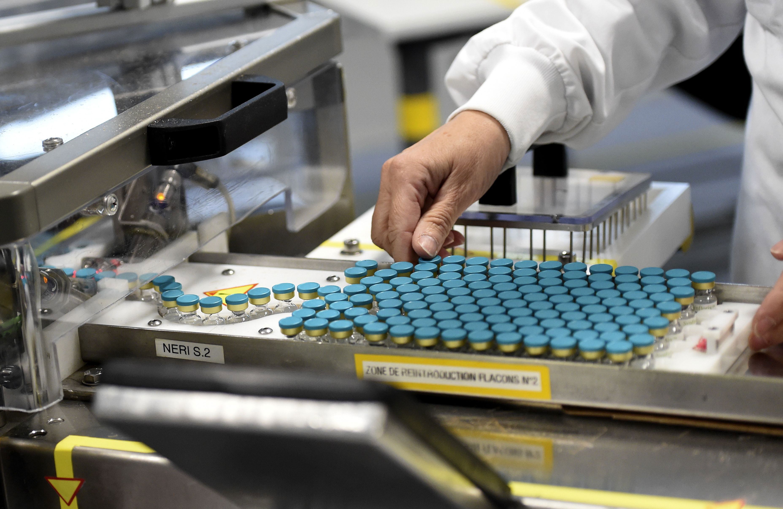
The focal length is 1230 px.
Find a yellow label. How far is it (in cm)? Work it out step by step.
Location: (457, 377)
Endpoints: (357, 367), (548, 384)
Apparent size = √((548 - 357)² + (384 - 367)²) = 192 px
Real size ≈ 11.7 cm
Distance from the camera = focal length × real size / apparent size = 1230 × 11.7 / 192 = 75.0 cm
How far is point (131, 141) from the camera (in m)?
0.829
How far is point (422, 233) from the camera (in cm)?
91.4
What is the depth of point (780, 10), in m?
0.989
